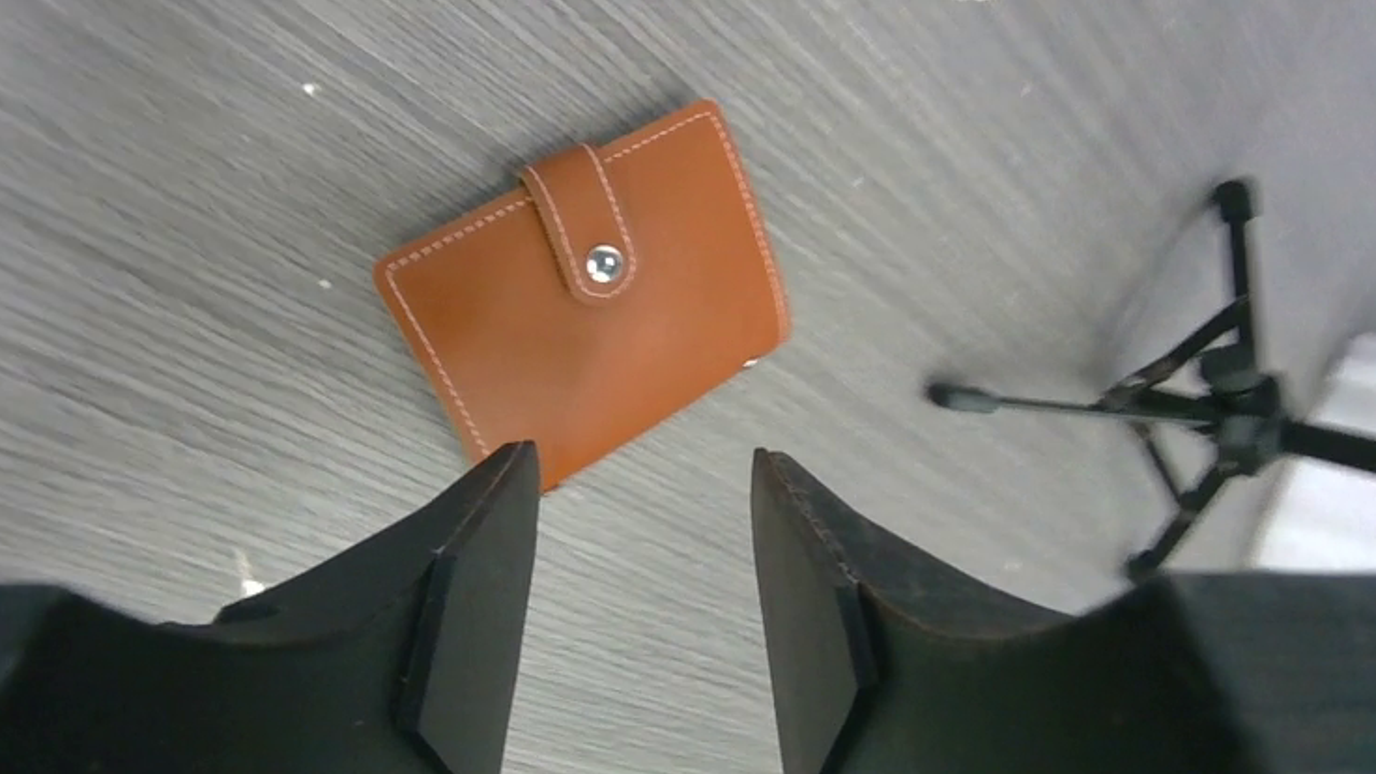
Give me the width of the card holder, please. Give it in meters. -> around 0.103 meters
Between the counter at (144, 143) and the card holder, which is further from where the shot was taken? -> the card holder
